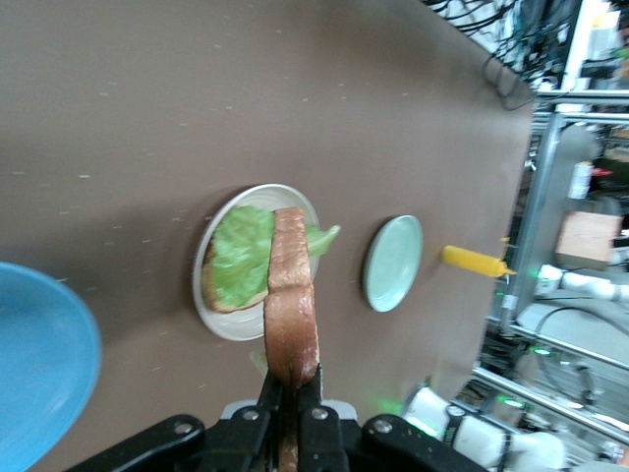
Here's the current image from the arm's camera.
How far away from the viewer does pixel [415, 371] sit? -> 1.103 m
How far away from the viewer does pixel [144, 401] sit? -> 0.418 m
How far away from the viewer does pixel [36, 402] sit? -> 0.322 m
